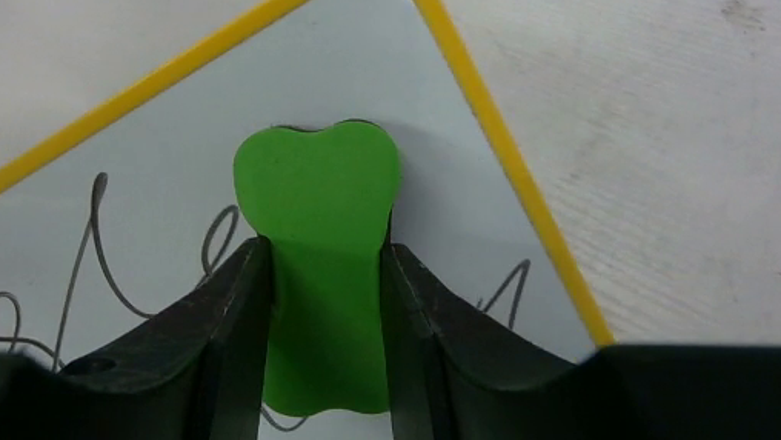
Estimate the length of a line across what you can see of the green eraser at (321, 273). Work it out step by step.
Actual size ~ 6.6 cm
Edge pixels: (315, 131), (327, 407)
Size in pixels = sqrt((327 - 315)**2 + (407 - 131)**2) = 276 px
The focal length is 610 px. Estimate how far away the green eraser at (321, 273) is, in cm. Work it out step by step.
Depth = focal length * actual size / size in pixels = 610 * 6.6 / 276 = 14.6 cm
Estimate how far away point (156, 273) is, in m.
0.175
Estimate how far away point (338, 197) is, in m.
0.141
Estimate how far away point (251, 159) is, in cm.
14.1
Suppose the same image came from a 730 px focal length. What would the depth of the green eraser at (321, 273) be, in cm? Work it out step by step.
Depth = focal length * actual size / size in pixels = 730 * 6.6 / 276 = 17.5 cm
